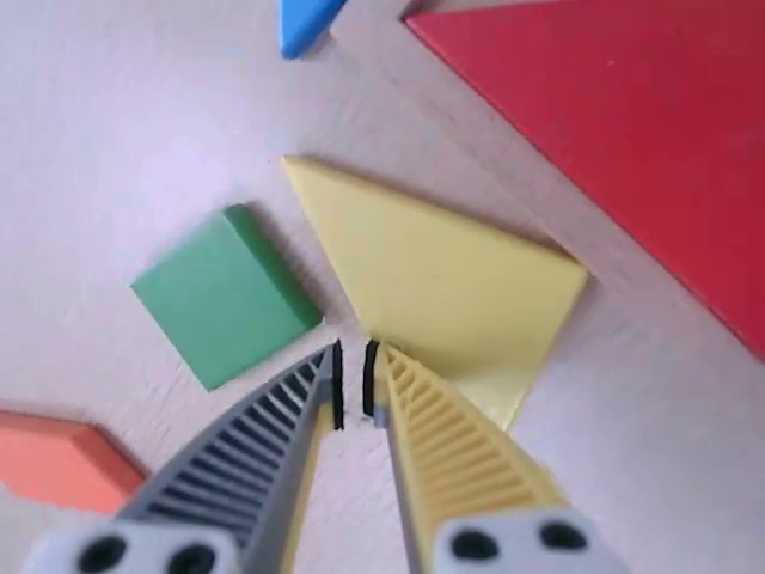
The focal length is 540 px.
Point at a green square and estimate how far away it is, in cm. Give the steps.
Pixel: (222, 293)
Edge pixels: (183, 239), (267, 357)
Size in the image = sqrt((267 - 183)^2 + (357 - 239)^2) = 145 px
True size ≈ 3.4 cm
Distance from the camera = focal length * true size / size in the image = 540 * 3.4 / 145 = 12.7 cm
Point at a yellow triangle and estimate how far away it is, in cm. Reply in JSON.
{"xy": [442, 288], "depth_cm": 12.2}
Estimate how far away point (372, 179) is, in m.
0.12
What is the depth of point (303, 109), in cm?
12.1
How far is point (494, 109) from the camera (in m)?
0.11
